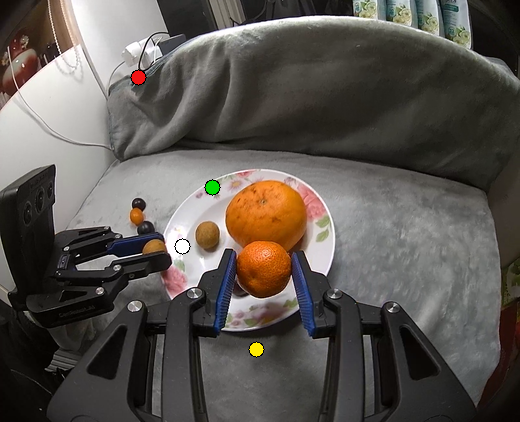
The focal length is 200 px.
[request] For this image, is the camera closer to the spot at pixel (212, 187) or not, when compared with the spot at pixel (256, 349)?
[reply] nope
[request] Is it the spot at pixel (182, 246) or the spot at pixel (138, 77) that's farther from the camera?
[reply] the spot at pixel (138, 77)
